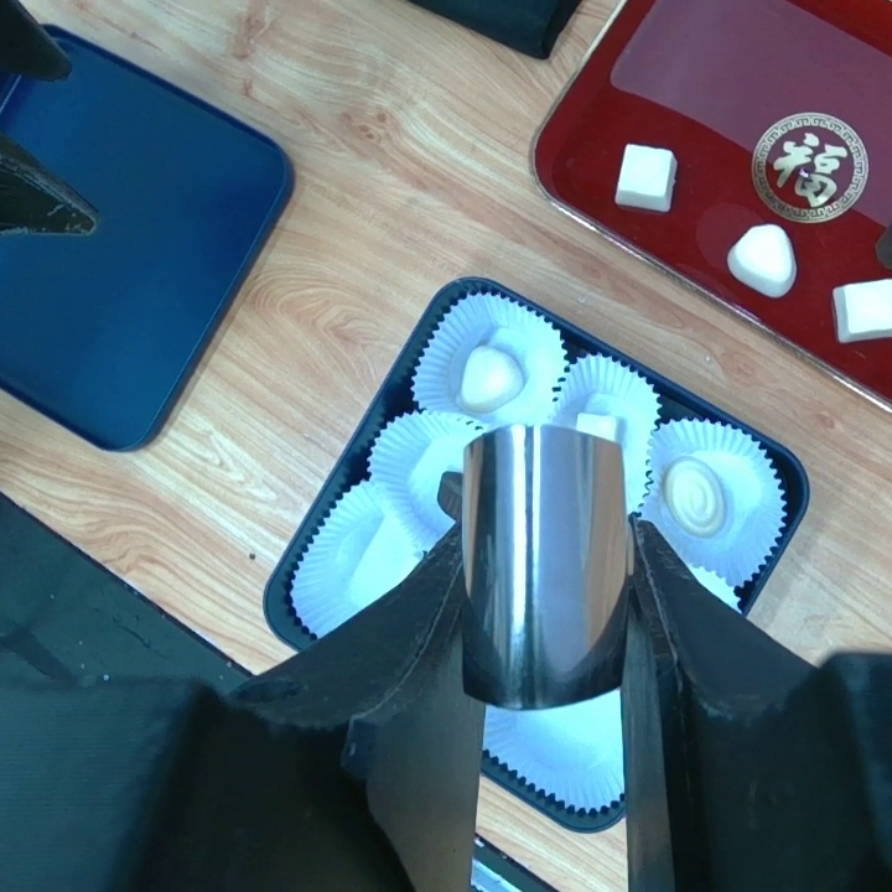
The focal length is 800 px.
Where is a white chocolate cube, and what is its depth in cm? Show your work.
Pixel: (644, 183)
Endpoints: (642, 208), (651, 148)
Span in pixels = sqrt((651 - 642)**2 + (208 - 148)**2) = 61 px
Real span ~ 2.8 cm
Distance from the camera = focal length * real span / span in pixels = 800 * 2.8 / 61 = 36.7 cm
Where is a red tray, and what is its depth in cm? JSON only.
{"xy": [716, 78], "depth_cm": 39.7}
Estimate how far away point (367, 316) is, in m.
0.41
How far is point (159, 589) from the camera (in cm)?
41.7
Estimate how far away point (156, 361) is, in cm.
42.4
